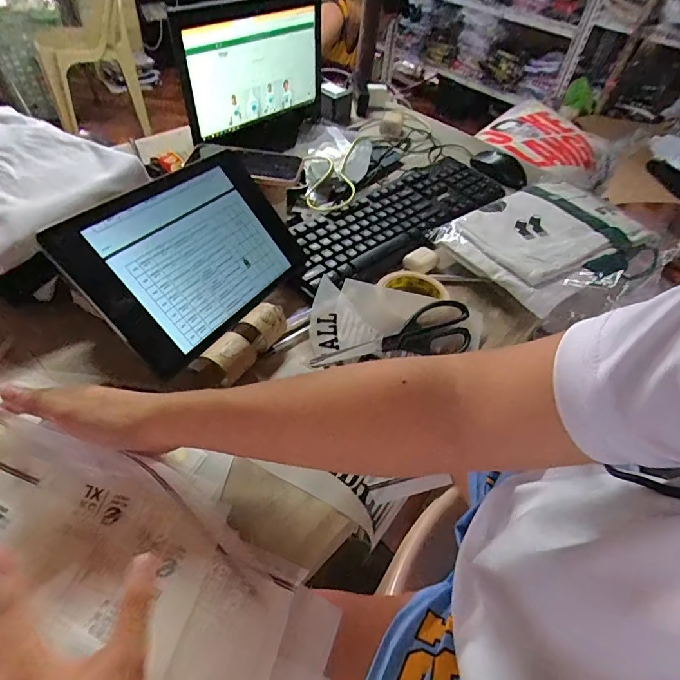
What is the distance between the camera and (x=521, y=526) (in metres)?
0.383

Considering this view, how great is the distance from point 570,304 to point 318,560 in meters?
0.441

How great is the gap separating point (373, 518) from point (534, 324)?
1.086 ft

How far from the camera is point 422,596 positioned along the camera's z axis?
552mm

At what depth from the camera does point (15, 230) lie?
17.38 inches

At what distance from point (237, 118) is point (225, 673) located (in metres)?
0.804

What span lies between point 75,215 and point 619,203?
198.8cm

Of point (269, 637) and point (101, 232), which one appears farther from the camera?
point (101, 232)

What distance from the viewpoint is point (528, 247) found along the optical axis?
1.962 feet

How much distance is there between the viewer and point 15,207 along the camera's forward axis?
45.6 centimetres

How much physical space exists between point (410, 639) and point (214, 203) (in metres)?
0.538

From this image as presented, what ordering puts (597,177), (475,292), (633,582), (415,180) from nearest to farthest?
1. (633,582)
2. (475,292)
3. (415,180)
4. (597,177)

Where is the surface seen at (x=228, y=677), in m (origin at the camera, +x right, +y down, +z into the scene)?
(-0.076, 0.232, 0.300)

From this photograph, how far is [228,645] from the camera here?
308 mm

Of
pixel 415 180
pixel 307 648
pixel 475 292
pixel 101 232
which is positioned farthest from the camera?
pixel 415 180

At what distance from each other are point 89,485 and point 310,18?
83.2cm

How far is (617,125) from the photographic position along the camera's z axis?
233.1cm

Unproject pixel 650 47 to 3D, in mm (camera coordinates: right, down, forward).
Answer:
(1505, -1418, 2123)

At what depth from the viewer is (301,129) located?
0.896 meters

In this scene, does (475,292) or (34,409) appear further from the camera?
(475,292)

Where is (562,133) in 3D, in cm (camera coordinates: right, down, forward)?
(60.2, -55.9, 118.4)

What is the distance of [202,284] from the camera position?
462 mm

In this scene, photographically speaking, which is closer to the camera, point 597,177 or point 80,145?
point 80,145
